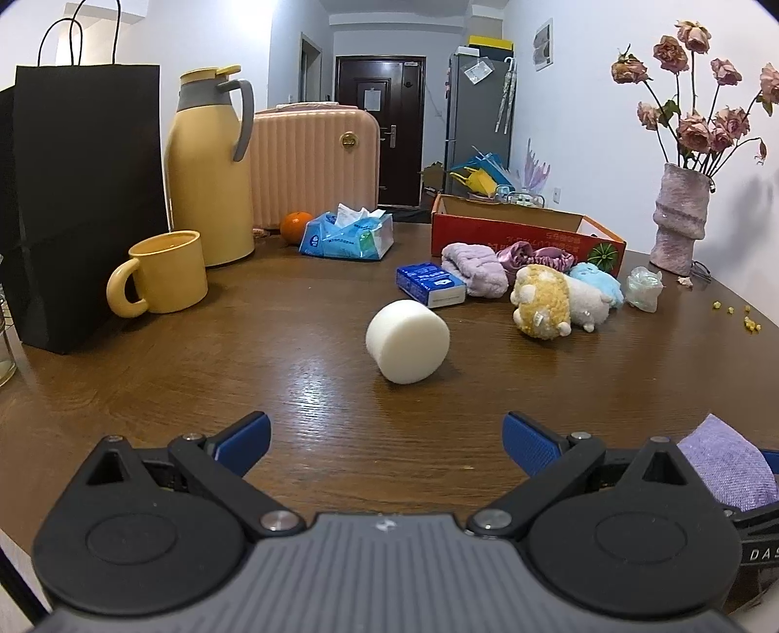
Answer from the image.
<question>For a two-finger grasp, how wide is the white sponge @ 408,341 in inches? Return JSON.</question>
<answer>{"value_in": 2.3}</answer>
<question>Which is closer to the camera if you compare the white sponge @ 408,341 and the lilac towel @ 475,268? Return JSON.</question>
<answer>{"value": "white sponge"}</answer>
<question>Depth check: which is nearer the camera, the yellow mug @ 166,273 or the flask @ 210,171? Return JSON.</question>
<answer>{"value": "yellow mug"}</answer>
